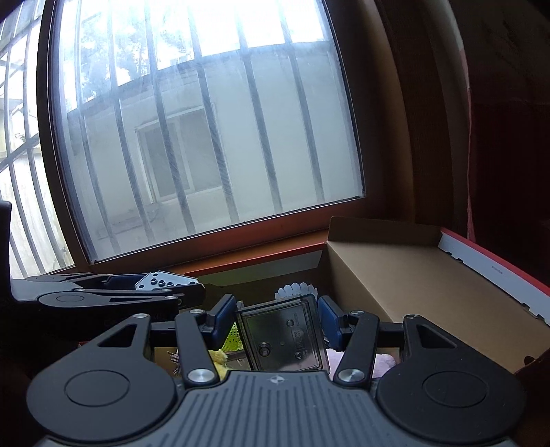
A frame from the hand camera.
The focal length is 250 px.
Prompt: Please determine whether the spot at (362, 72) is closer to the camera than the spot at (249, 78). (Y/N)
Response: Y

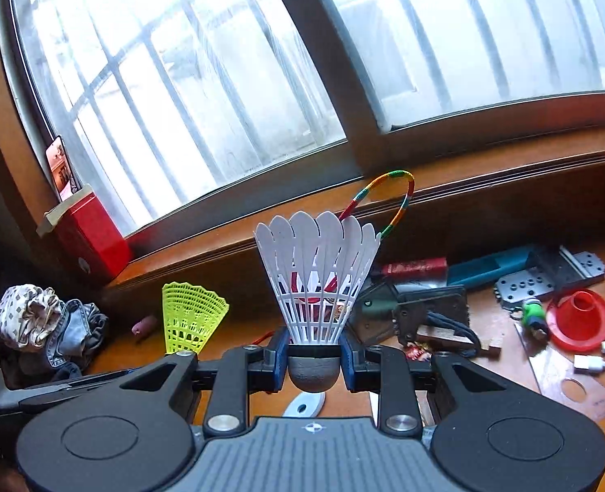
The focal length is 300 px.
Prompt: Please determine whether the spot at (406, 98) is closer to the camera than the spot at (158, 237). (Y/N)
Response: Y

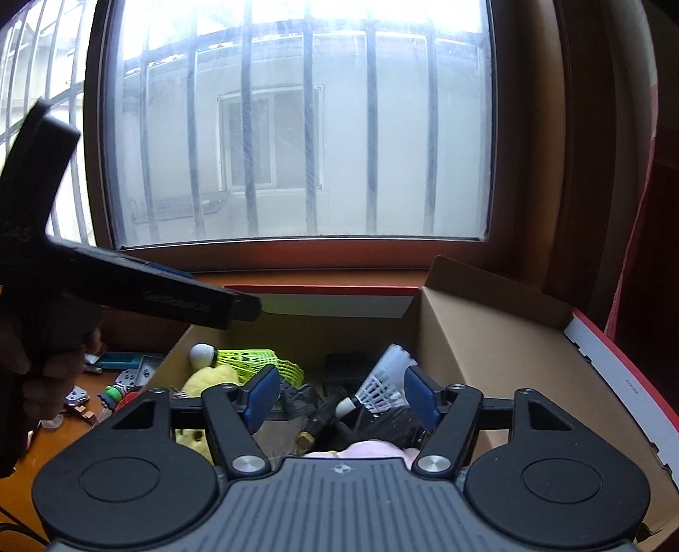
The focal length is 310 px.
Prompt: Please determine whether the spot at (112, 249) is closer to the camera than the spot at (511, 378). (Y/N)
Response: N

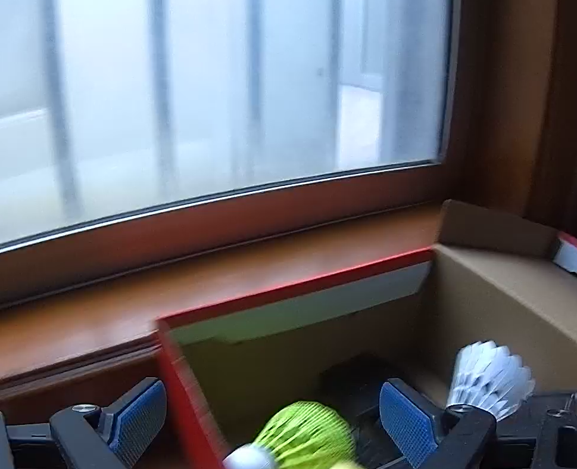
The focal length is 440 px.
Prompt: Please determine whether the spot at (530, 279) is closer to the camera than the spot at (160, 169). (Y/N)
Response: Y

